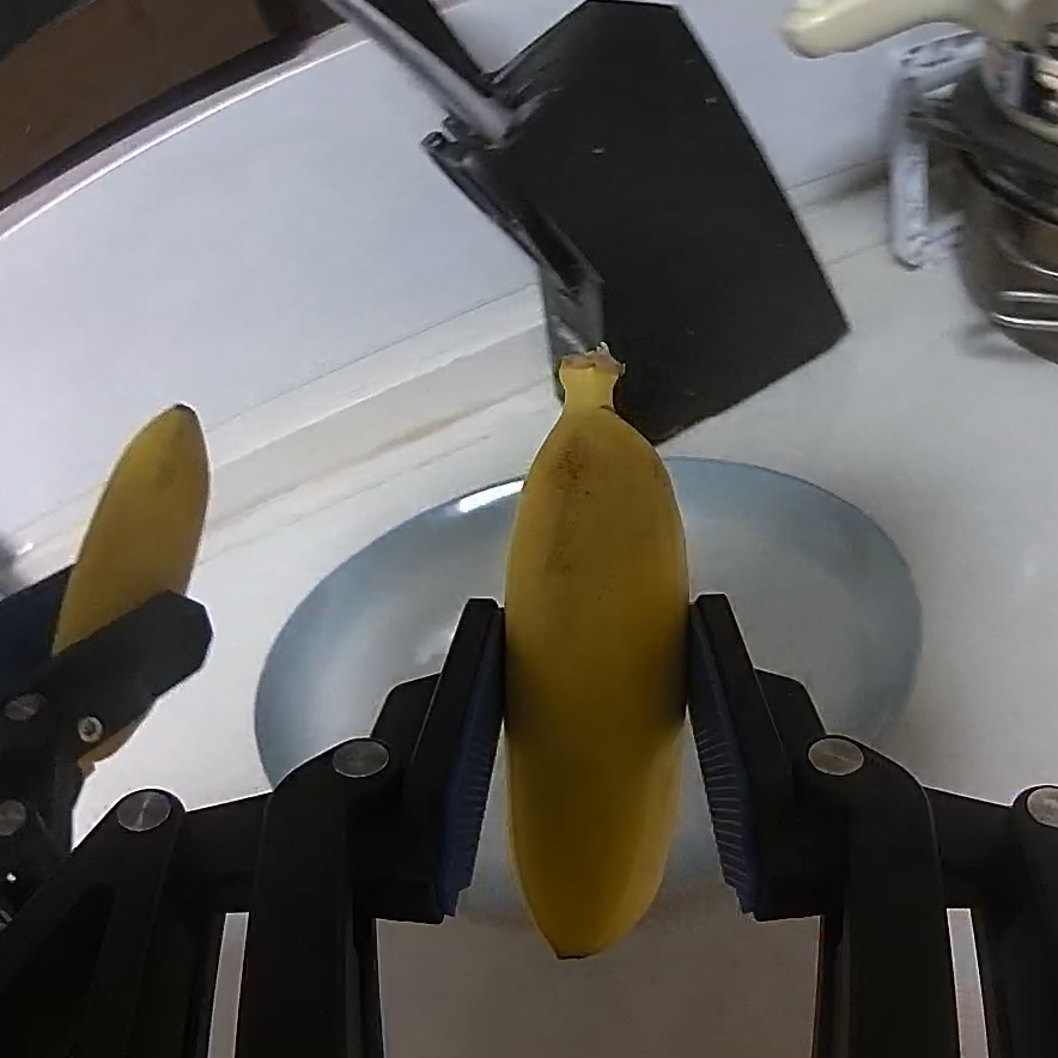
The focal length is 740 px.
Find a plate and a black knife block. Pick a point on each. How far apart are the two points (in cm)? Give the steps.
Plate: at (825, 602), depth ≈ 31.5 cm
Black knife block: at (632, 181), depth ≈ 31.9 cm
Gap in the image plane ≈ 20.8 cm
Depth gap = 31.9 - 31.5 = 0.4 cm
Total distance = √(gap in the image plane² + depth gap²) = √(20.8² + 0.4²) = 20.8 cm
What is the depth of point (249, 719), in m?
0.343
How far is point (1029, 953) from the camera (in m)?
0.049
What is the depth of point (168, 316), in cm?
38.9
